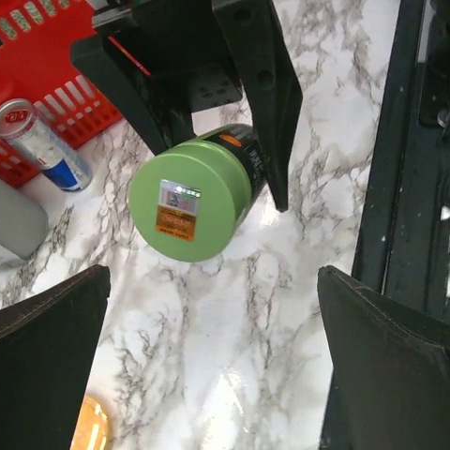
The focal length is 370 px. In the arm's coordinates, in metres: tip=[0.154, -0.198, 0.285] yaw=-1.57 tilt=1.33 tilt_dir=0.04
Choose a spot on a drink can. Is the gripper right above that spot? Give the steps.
Drink can: at (16, 122)
Spot straight below the gripper: (268, 355)
Offset right in the image ≈ -0.255 m
Offset up in the image ≈ 0.234 m
Image right, in the arm's axes = (cos(yaw), sin(yaw)) = (cos(-1.57), sin(-1.57)) = (0.001, -1.000)
Image up, in the arm's axes = (-sin(yaw), cos(yaw)) = (1.000, 0.001)
Move = offset right × image right + offset up × image up = -0.255 × (0.001, -1.000) + 0.234 × (1.000, 0.001) = (0.234, 0.255) m
New position = tip + move = (0.154, -0.198) + (0.234, 0.255) = (0.388, 0.057) m
Distance to move = √(0.234² + 0.255²) = 0.346 m
Lined up (within 0.02 m)? 0.346 ≥ 0.02, so no
